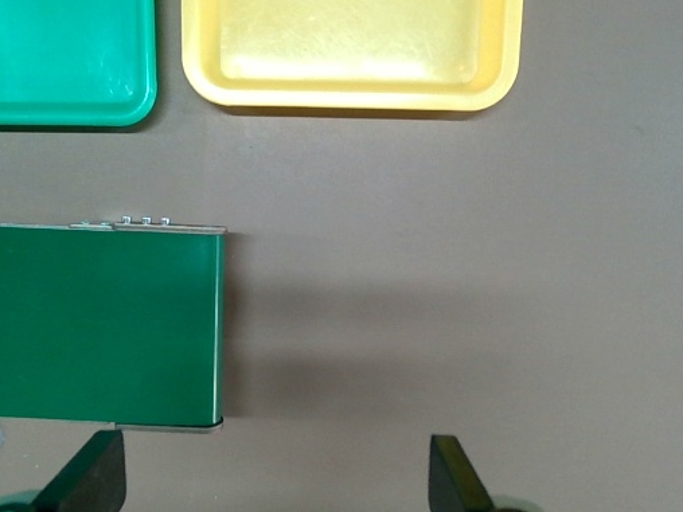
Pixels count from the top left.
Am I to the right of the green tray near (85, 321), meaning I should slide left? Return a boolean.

true

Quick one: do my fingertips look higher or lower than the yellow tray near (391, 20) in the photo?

The fingertips are lower in the photo.

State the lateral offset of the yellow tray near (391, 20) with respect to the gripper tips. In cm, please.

About 7.6 cm to the right.

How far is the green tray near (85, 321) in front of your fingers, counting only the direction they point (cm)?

Something like 22.8 cm.

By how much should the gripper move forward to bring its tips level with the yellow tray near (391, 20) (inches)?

11.4 in more.

